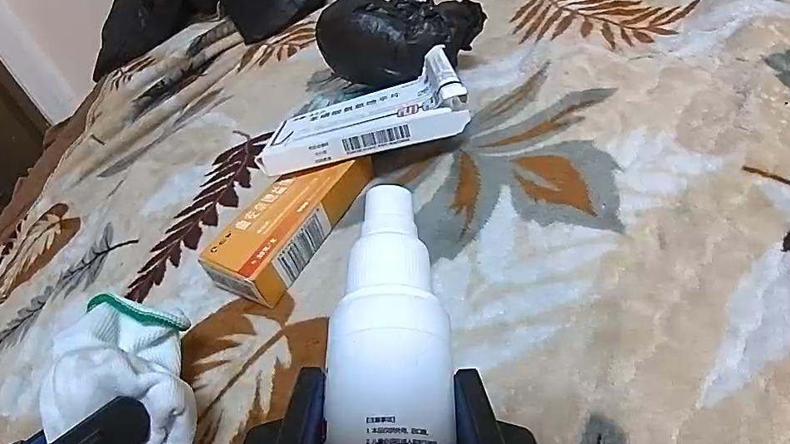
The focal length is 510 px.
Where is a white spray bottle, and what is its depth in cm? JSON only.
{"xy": [388, 383], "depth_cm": 10.2}
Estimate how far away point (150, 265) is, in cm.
32.6
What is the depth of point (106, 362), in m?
0.167
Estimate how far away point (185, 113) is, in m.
0.517
